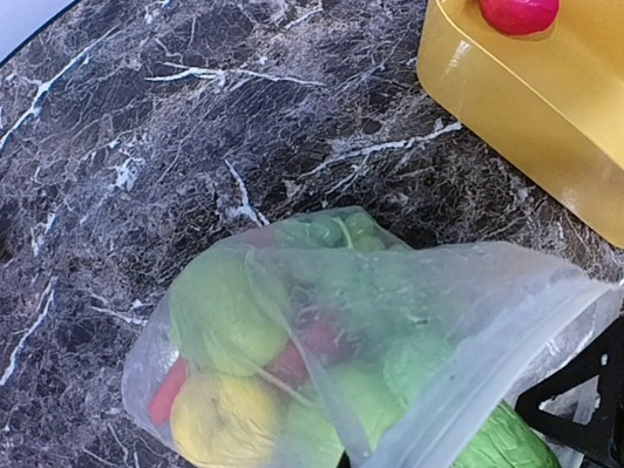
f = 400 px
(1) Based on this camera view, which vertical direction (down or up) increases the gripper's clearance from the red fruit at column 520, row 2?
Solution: down
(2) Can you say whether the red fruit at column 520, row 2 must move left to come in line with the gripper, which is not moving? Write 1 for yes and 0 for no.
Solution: 1
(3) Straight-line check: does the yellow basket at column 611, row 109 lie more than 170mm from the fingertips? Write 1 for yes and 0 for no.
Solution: 1
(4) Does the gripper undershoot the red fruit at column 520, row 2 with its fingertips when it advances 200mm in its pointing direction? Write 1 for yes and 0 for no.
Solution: 1
